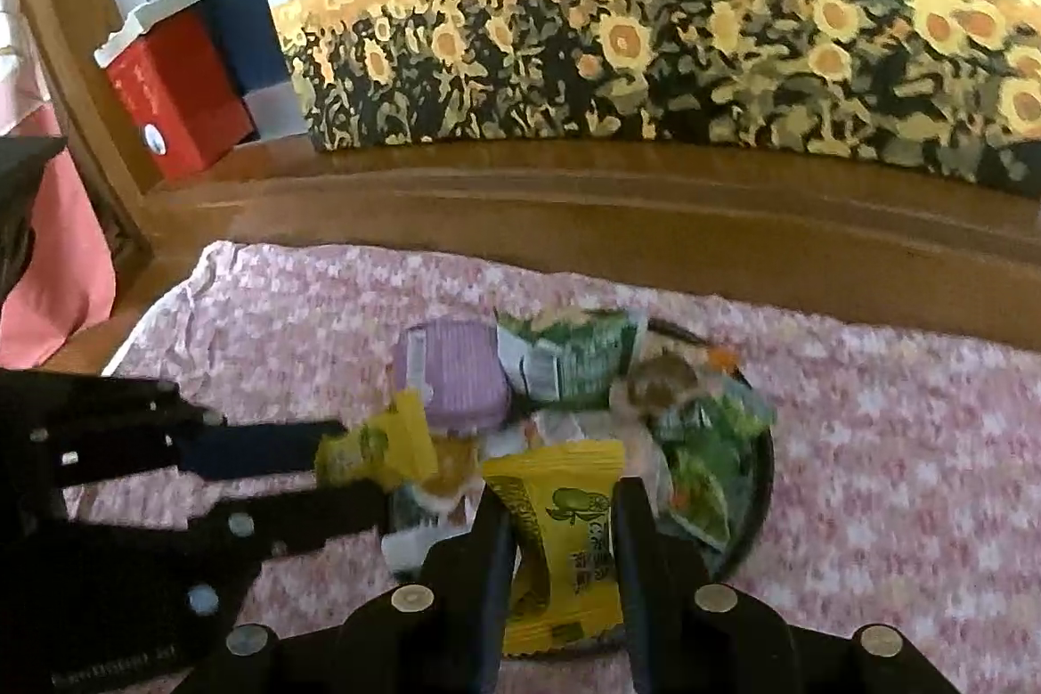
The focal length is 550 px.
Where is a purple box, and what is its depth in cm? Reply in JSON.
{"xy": [444, 360], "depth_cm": 22.9}
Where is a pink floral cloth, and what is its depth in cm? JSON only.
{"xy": [949, 448], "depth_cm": 19.8}
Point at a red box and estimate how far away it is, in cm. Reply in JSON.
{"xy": [163, 66], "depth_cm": 41.5}
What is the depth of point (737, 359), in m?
0.25
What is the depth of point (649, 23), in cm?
23.1
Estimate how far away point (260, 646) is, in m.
0.06
